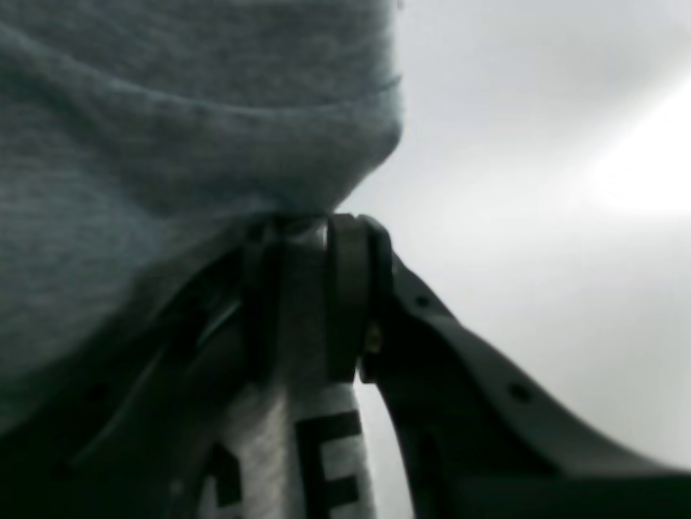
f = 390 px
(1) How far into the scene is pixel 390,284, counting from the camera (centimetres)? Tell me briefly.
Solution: About 8.8cm from the camera.
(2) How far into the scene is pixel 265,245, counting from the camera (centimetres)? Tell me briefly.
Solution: About 9.2cm from the camera.
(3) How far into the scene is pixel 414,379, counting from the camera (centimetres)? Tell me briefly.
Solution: About 8.0cm from the camera.
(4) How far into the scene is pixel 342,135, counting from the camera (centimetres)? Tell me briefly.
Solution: About 10.8cm from the camera.
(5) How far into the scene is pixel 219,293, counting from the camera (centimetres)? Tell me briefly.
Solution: About 8.3cm from the camera.
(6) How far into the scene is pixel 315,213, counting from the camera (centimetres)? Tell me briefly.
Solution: About 11.4cm from the camera.
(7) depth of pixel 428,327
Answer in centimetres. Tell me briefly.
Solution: 7.5cm, roughly.
